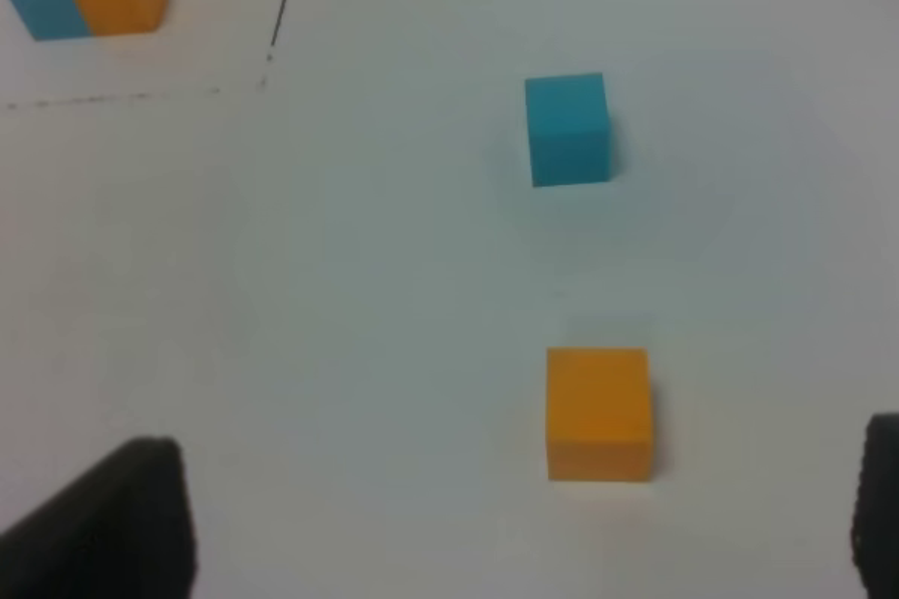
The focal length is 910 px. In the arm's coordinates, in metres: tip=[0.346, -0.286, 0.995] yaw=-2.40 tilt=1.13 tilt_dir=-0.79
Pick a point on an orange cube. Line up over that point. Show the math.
Orange cube: at (597, 387)
Going straight down, the gripper lands: below the picture
Gap right in the picture ≈ 0.033 m
Gap up in the picture ≈ 0.134 m
Picture right, in the arm's axes = (cos(yaw), sin(yaw)) = (cos(-2.40), sin(-2.40)) = (-0.737, -0.675)
Picture up, in the arm's axes = (-sin(yaw), cos(yaw)) = (0.675, -0.737)
Move = gap right × picture right + gap up × picture up = 0.033 × (-0.737, -0.675) + 0.134 × (0.675, -0.737) = (0.066, -0.121) m
Goal = tip + move = (0.346, -0.286) + (0.066, -0.121) = (0.412, -0.407) m
Distance to move = √(0.066² + (-0.121)²) = 0.138 m
Already lined up (within 0.02 m)? 0.138 ≥ 0.02, so no
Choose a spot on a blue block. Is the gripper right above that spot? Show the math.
Blue block: at (569, 128)
Going straight down, the gripper lands: below the picture
Gap right in the picture ≈ 0.034 m
Gap up in the picture ≈ 0.277 m
Picture right, in the arm's axes = (cos(yaw), sin(yaw)) = (cos(-2.40), sin(-2.40)) = (-0.737, -0.675)
Picture up, in the arm's axes = (-sin(yaw), cos(yaw)) = (0.675, -0.737)
Move = gap right × picture right + gap up × picture up = 0.034 × (-0.737, -0.675) + 0.277 × (0.675, -0.737) = (0.162, -0.227) m
Goal = tip + move = (0.346, -0.286) + (0.162, -0.227) = (0.508, -0.513) m
Distance to move = √(0.162² + (-0.227)²) = 0.279 m
Lined up (within 0.02 m)? 0.279 ≥ 0.02, so no
